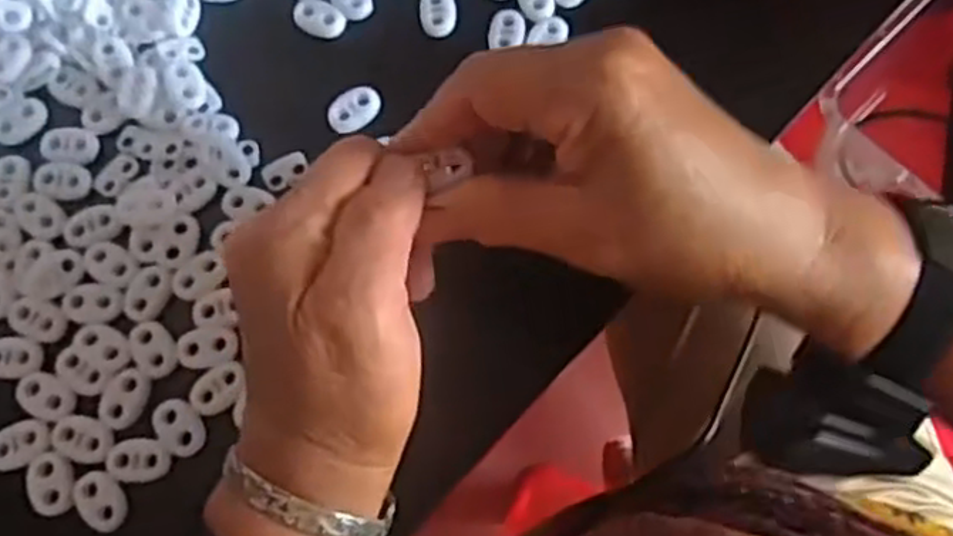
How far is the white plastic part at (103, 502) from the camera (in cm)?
33.3
